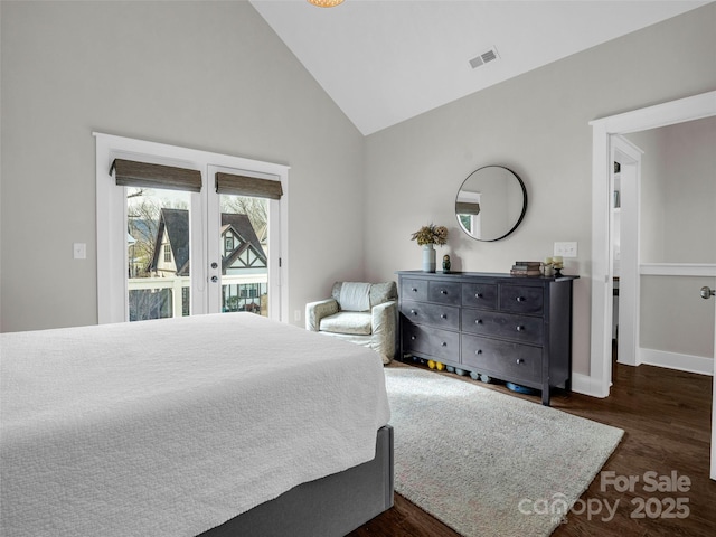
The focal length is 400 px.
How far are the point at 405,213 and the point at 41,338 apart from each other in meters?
3.49

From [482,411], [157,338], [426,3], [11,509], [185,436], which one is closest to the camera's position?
[11,509]

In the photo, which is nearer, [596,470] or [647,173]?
[596,470]

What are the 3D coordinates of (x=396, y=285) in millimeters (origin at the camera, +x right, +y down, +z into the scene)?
(429, 193, 4395)

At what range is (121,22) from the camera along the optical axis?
3262 mm

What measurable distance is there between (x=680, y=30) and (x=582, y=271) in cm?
171

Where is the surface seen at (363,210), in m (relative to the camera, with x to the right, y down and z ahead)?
(0.06, -0.74, 5.11)

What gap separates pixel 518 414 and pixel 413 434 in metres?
0.81

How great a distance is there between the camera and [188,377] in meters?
1.29

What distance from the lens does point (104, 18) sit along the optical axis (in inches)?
125

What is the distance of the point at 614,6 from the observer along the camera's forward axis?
273 centimetres

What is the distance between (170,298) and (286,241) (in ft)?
4.30

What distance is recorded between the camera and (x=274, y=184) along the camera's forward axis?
4.21 meters

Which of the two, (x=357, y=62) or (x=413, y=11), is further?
(x=357, y=62)

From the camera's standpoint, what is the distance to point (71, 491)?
0.90 metres

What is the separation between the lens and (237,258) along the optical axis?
406cm

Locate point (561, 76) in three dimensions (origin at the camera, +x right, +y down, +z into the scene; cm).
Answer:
(164, -155, 320)

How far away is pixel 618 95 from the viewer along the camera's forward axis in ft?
9.56

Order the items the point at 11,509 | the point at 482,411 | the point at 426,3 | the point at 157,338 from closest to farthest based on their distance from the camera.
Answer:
the point at 11,509 < the point at 157,338 < the point at 482,411 < the point at 426,3

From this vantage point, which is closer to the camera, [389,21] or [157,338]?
[157,338]

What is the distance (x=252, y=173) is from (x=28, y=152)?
1.79m

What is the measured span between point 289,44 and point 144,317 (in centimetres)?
317

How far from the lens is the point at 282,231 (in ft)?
14.2
